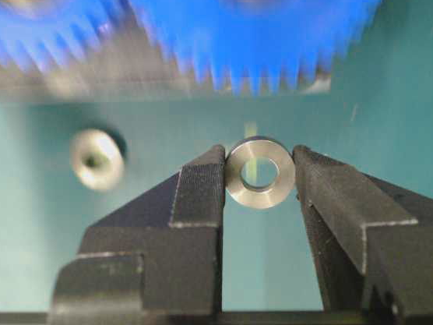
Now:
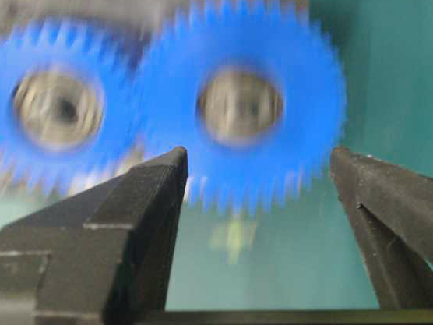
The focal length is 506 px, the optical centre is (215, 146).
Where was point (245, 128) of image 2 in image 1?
out of view
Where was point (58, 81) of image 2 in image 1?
out of view
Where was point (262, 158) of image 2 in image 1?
[284, 23]
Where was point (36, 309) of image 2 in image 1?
on the gripper
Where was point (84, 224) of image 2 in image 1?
on the gripper
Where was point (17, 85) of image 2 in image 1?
out of view
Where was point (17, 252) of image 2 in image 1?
on the gripper
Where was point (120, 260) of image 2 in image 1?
on the gripper
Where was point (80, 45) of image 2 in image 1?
out of view
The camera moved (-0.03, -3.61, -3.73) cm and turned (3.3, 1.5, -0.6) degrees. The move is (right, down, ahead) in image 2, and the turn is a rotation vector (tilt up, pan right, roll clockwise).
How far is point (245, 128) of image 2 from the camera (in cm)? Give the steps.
Match in image 1: out of view, so can't triangulate
Estimated depth ~ 20.5 cm
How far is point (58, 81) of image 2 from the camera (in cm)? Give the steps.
Match in image 1: out of view, so can't triangulate
Estimated depth ~ 19.6 cm
